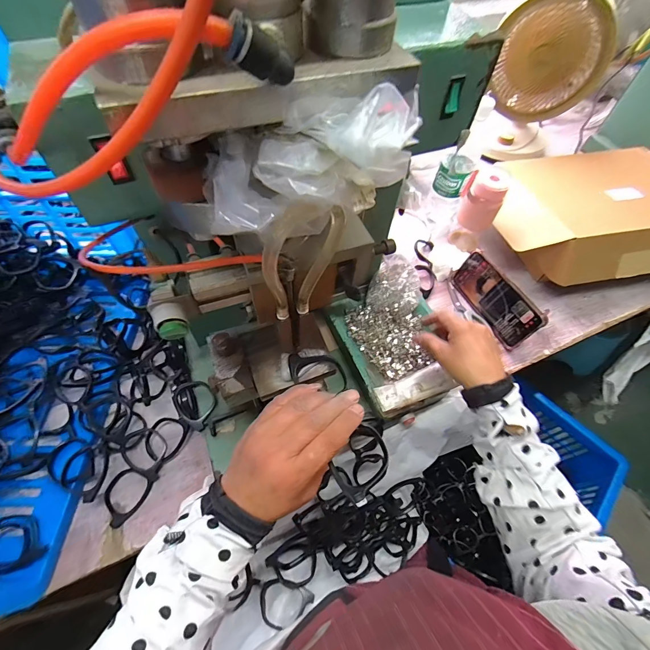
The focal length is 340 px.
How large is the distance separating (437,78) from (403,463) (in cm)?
46.3

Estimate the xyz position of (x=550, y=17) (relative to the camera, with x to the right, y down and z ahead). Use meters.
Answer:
(0.442, -0.603, 0.664)

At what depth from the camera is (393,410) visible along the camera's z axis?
1.399ft

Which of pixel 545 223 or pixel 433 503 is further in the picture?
pixel 433 503

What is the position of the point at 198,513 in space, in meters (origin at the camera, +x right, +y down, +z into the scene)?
(-0.101, 0.151, 0.271)

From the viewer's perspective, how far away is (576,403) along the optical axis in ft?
4.387

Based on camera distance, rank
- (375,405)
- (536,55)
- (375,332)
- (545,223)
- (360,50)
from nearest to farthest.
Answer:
(360,50) < (375,405) < (375,332) < (545,223) < (536,55)

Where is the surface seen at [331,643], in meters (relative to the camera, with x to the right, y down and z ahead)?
(0.005, 0.236, 0.250)

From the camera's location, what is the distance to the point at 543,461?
0.351m

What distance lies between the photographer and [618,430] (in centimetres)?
125.8

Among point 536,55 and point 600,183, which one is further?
point 600,183

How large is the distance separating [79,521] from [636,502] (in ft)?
5.041

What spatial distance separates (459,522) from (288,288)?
0.804 m

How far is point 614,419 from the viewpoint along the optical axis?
1.265 metres

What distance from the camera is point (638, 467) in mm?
1231

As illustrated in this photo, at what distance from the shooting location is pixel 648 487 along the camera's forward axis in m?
1.211

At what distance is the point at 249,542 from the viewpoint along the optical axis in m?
0.267

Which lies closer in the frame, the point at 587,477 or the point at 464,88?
the point at 464,88

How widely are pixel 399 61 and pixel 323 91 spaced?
3.7 cm

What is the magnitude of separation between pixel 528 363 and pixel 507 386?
240 mm

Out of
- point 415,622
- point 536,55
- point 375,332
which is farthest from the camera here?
point 536,55

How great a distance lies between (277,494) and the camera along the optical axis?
25.2 centimetres

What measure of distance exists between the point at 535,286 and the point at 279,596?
646mm
